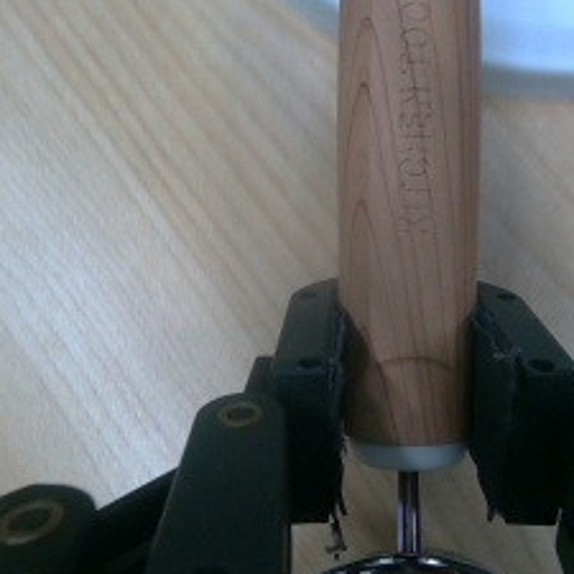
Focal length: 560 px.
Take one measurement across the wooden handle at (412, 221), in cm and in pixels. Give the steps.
Physical size ≈ 2.3 cm
Endpoints: (340, 221), (475, 221)
Size in the image = 475 − 340 = 135 px
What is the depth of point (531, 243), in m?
0.14
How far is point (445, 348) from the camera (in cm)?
9.1
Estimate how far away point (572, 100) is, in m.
0.14
